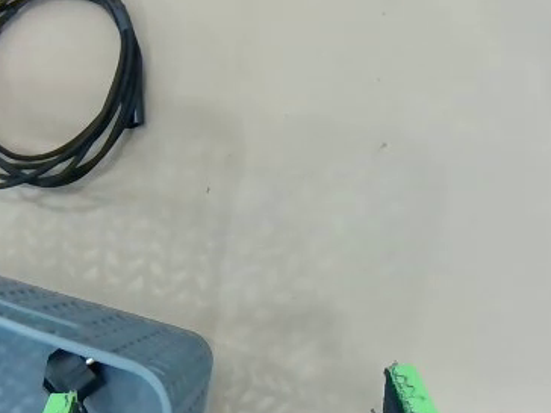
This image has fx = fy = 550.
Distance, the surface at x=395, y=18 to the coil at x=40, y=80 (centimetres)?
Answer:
roughly 25.7 cm
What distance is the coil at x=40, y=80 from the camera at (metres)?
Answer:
roughly 0.370 m
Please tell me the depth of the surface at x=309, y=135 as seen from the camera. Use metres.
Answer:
roughly 0.350 m
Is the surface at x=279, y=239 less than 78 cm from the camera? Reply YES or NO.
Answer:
YES
